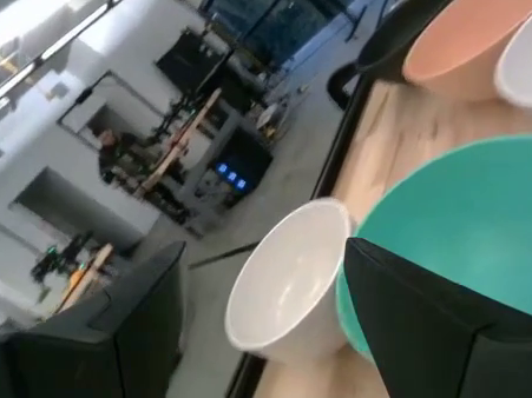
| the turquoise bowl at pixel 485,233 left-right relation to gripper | right |
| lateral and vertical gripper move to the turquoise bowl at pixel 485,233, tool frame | right by 16.0 cm and down by 5.8 cm |
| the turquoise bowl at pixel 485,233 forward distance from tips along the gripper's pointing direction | 13.0 cm |
